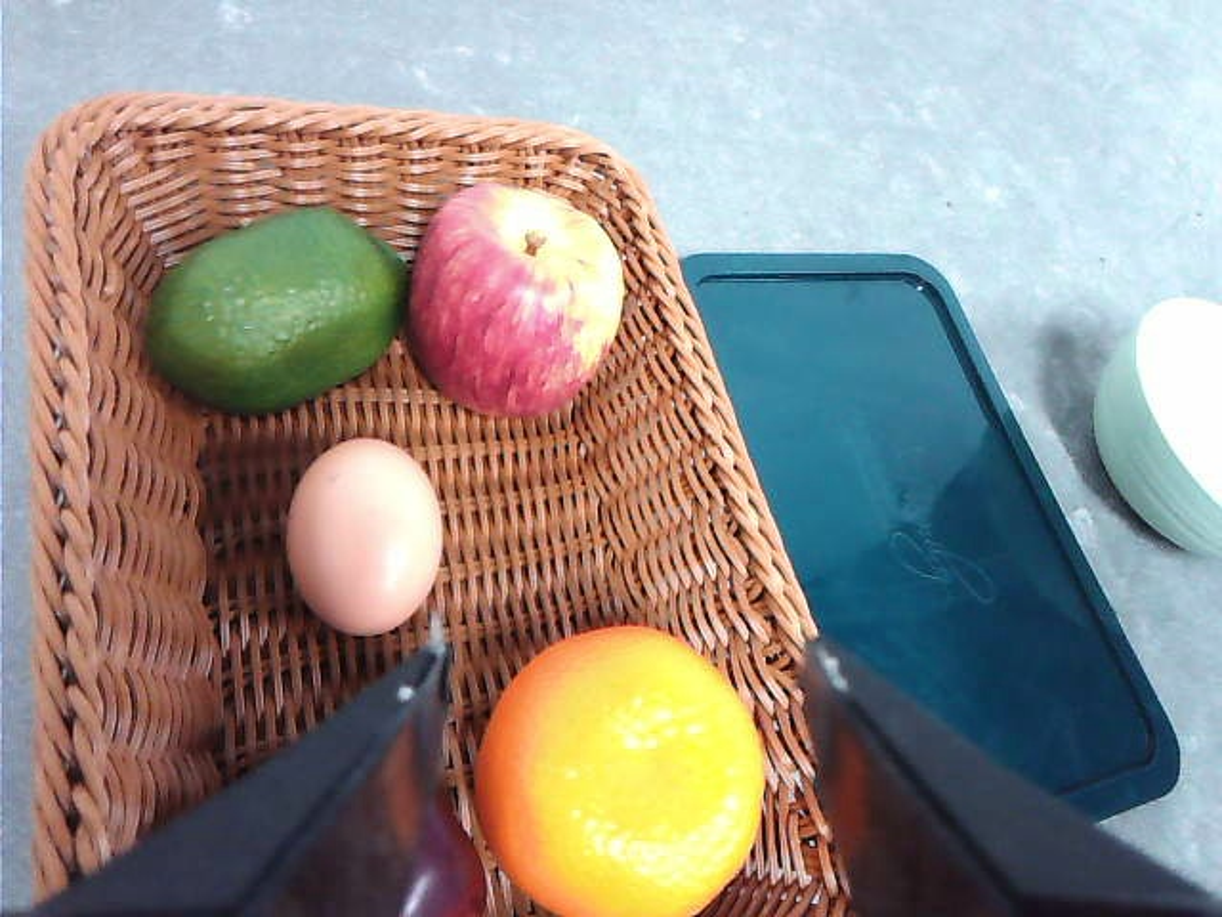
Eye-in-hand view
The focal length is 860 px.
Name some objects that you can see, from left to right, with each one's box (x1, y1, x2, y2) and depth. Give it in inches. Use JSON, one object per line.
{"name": "brown wicker basket", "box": [25, 94, 848, 915], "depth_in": 9.2}
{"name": "green avocado", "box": [145, 206, 407, 415], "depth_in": 10.0}
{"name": "pink egg", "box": [286, 439, 443, 636], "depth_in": 9.6}
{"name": "dark red fruit", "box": [401, 793, 485, 917], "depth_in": 7.8}
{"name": "red apple", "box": [409, 183, 624, 416], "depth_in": 10.5}
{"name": "orange fruit", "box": [475, 627, 766, 917], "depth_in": 8.6}
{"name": "dark teal tray", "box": [684, 254, 1178, 818], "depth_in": 14.8}
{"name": "light green bowl", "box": [1094, 298, 1222, 558], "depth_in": 16.1}

